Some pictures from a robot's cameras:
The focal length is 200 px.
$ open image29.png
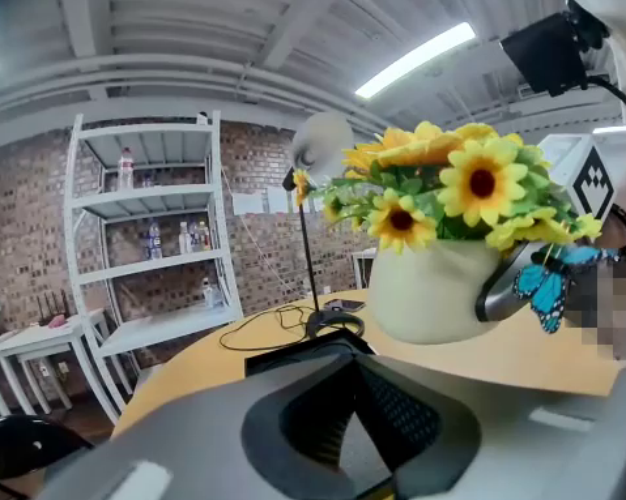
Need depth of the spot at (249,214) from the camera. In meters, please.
1.98 m
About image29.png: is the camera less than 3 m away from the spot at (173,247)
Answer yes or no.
yes
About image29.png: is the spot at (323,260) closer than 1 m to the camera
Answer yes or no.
no
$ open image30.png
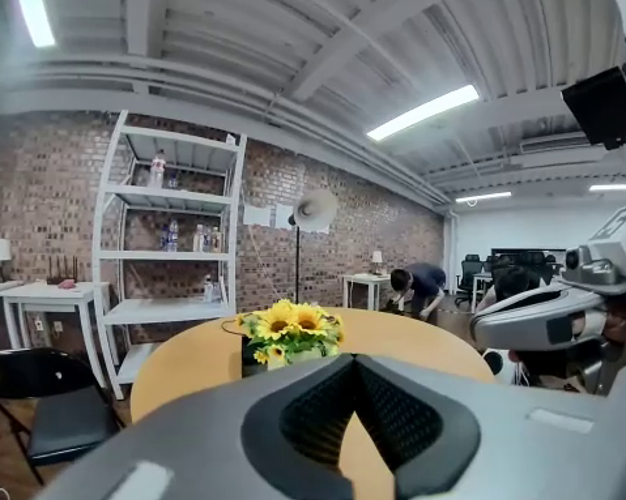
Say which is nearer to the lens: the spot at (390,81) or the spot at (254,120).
the spot at (390,81)
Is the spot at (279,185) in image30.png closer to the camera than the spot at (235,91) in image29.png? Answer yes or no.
no
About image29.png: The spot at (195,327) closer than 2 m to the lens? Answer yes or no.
yes
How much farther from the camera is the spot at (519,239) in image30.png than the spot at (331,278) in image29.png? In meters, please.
0.72 m
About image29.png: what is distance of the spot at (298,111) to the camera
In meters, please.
2.31 m
